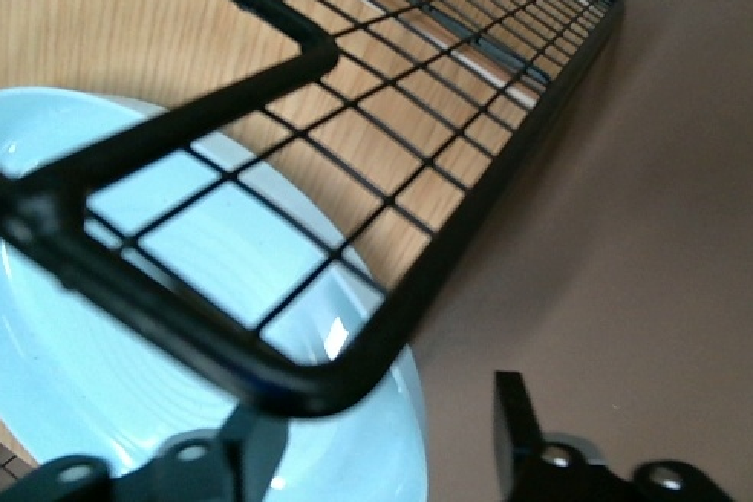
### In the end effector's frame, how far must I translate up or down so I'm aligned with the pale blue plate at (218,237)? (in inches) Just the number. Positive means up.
1.8

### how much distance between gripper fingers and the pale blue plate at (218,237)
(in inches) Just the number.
2.6

